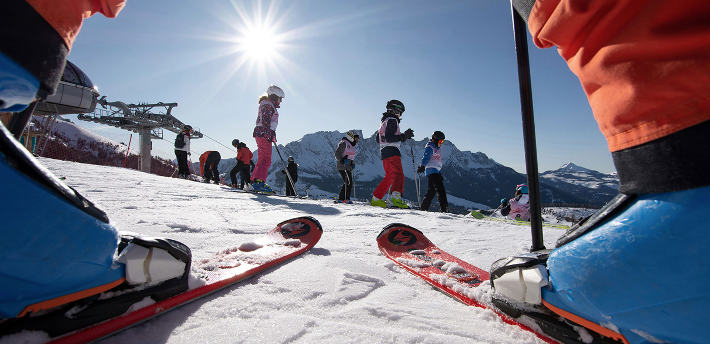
Depth of the child skier seen at (266, 135) from the viewer?
446.0 cm
Find the depth of the point at (168, 277).
127.2 cm
What distance is there between the child skier seen at (266, 135) and the skier standing on slope seen at (391, 156)?
175.2 cm
